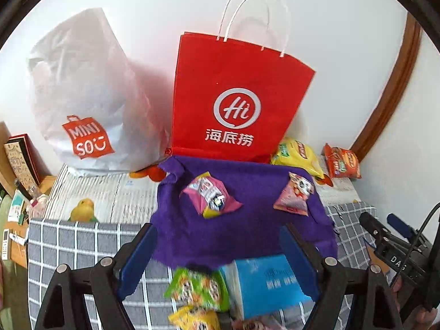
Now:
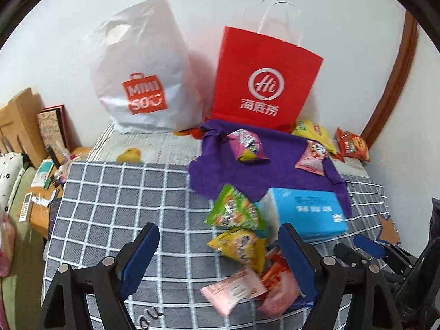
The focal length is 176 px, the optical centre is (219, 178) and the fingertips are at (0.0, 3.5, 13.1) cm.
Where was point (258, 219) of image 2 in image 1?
[220, 298]
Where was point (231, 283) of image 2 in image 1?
out of view
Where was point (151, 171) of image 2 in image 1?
[104, 234]
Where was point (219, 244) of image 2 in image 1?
[179, 322]
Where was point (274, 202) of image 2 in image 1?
[239, 281]
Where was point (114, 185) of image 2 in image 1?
[71, 250]
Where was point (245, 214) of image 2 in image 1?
[204, 295]
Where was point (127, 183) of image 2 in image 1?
[82, 248]
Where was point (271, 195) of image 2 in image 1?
[235, 270]
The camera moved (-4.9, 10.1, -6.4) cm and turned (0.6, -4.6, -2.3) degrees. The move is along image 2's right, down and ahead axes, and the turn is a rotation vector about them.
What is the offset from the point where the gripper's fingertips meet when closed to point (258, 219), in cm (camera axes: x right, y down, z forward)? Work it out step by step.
In image 1: (220, 298)
Lens distortion: too large to triangulate
Estimated depth ≈ 26.0 cm
Right of the camera ≈ 6.1 cm
Down from the camera ≈ 6.3 cm
From the fingertips = (right, down, depth) − fingertips = (6.1, 6.3, 26.0) − (0.0, 3.5, 13.1) = (6.1, 2.8, 12.9) cm
Between the fingers? no
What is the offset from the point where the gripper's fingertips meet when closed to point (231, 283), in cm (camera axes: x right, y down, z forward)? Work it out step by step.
In image 1: out of view, so can't triangulate
Estimated depth ≈ 20.9 cm
Right of the camera ≈ 1.8 cm
Down from the camera ≈ 14.4 cm
From the fingertips = (right, down, depth) − fingertips = (1.8, 14.4, 20.9) − (0.0, 3.5, 13.1) = (1.8, 10.9, 7.8) cm
Between the fingers? no
